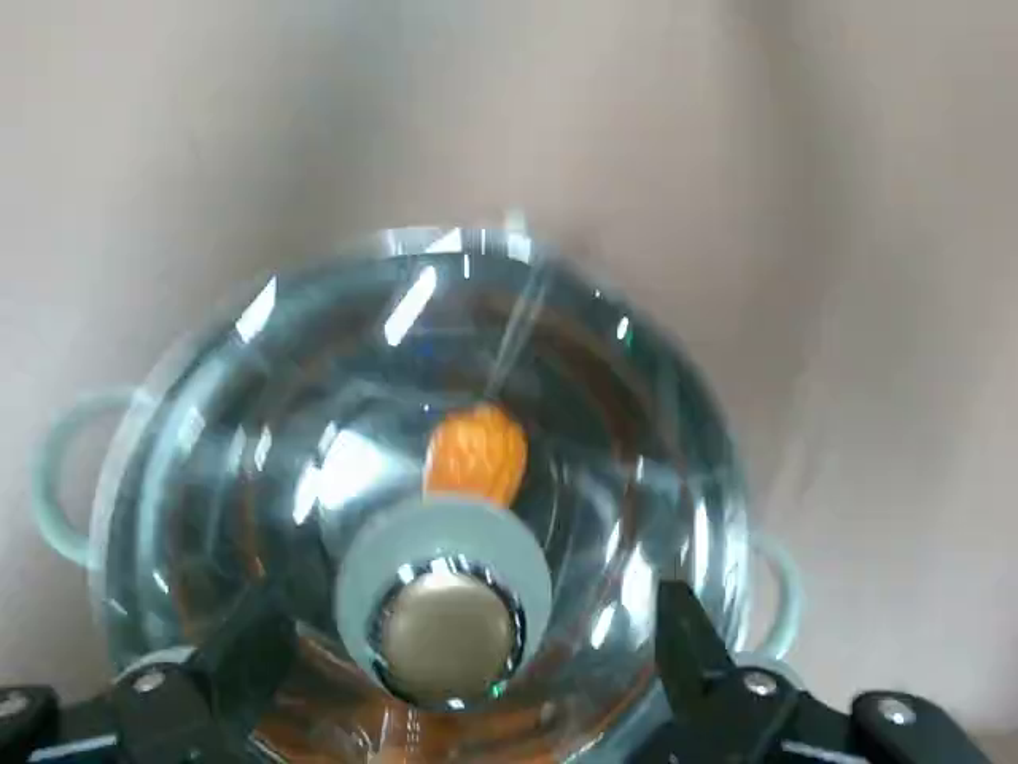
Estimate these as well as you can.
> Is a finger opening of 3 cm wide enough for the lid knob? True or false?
false
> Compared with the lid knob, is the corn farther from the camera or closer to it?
farther
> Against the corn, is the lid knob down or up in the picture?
down
